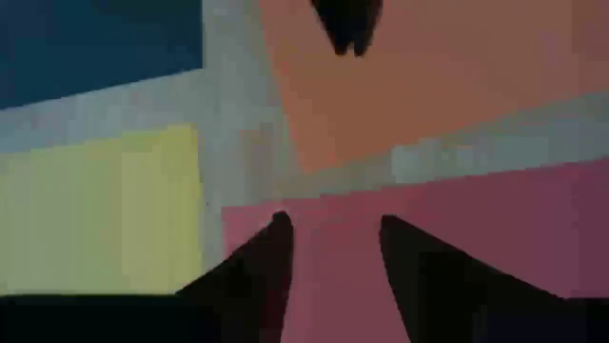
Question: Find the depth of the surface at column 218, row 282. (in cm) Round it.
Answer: approximately 6cm

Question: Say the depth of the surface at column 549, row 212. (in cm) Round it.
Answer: approximately 20cm

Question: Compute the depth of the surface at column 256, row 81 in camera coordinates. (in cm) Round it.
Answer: approximately 27cm

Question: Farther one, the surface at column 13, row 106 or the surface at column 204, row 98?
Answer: the surface at column 13, row 106

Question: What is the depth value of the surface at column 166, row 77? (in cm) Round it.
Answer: approximately 29cm

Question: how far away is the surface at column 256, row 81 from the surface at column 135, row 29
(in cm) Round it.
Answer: approximately 15cm

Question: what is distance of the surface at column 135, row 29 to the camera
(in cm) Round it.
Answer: approximately 31cm

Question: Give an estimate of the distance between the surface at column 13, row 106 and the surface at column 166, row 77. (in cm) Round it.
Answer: approximately 20cm

